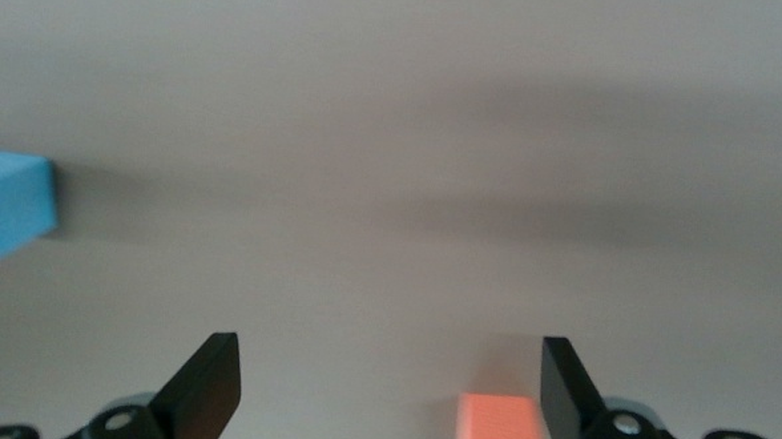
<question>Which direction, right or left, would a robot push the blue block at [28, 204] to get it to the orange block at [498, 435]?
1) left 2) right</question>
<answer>2)</answer>
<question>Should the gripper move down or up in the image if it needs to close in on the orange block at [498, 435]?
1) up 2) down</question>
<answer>2)</answer>
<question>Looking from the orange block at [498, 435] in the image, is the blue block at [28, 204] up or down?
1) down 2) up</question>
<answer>2)</answer>
